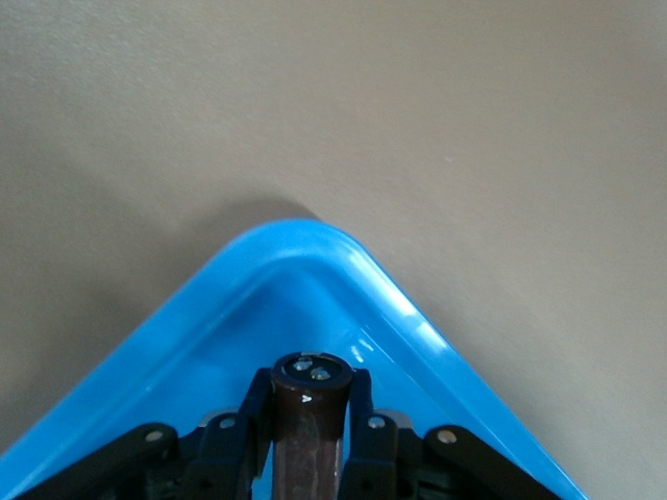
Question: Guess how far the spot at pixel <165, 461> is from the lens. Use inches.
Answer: Somewhere near 4.2in.

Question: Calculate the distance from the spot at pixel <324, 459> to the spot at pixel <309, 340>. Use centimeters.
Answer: Somewhere around 5.6cm.

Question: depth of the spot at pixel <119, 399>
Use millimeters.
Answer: The camera is 144mm from the spot at pixel <119, 399>.

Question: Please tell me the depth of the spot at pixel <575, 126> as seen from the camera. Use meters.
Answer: It's roughly 0.196m from the lens.

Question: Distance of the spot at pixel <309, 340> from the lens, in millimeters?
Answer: Maybe 184mm.

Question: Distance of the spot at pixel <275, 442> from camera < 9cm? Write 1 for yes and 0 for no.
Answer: 0

